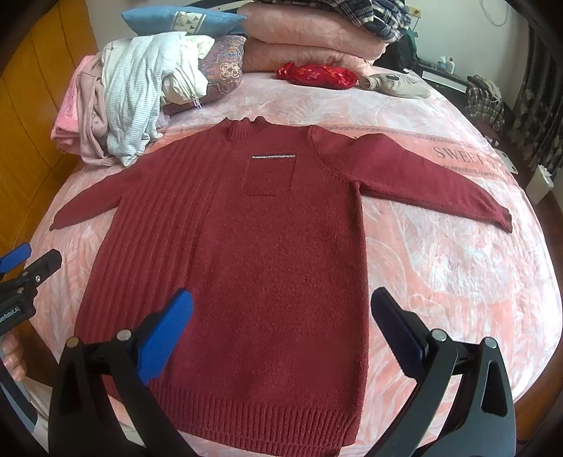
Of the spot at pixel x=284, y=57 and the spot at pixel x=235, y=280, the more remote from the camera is the spot at pixel x=284, y=57.
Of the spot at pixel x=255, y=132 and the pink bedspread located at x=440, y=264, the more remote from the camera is the spot at pixel x=255, y=132.
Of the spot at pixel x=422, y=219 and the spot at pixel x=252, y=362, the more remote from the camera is the spot at pixel x=422, y=219.
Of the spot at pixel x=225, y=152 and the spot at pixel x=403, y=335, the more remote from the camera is the spot at pixel x=225, y=152.
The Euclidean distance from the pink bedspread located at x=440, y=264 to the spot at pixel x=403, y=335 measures 27 cm.
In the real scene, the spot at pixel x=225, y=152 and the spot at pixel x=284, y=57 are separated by 62 cm, point to point.
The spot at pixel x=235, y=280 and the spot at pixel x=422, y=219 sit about 31 cm from each other.
